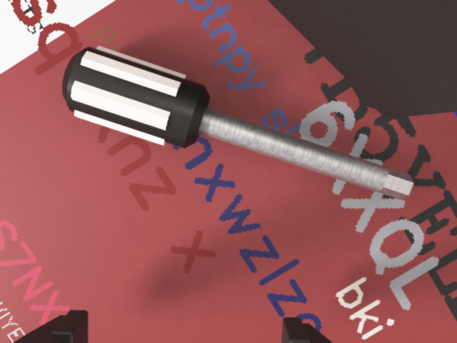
- Still short of point (395, 277) after the jaws advance 4 centimeters straight ahead?
- no
- Give the along-axis distance from the fingertip plane to point (148, 284). Report lengths in cm. Tell me briefly.
- Around 1.9 centimeters to go.
- How much should the claw move across and up or down to aim at the screwdriver in cm? Answer in a sentence.
- Jog 0.1 centimeters to the right and 7.5 centimeters up.
- Should the hand be moved left or right to match up with point (395, 277)? Tell me briefly.
- Right.
